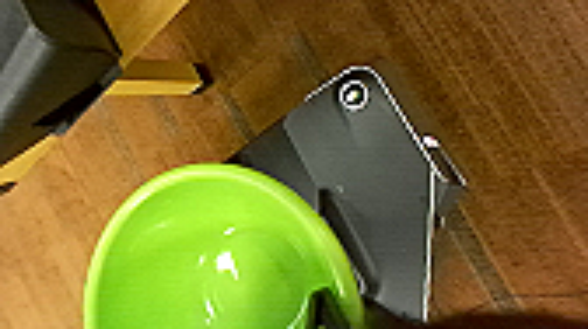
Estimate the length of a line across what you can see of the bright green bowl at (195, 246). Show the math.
True size ≈ 11.0 cm
Edges: (99, 246), (337, 246)
Apparent size = 337 − 99 = 238 px
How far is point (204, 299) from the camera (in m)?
0.163
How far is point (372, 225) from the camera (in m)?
0.628
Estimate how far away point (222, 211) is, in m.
0.158
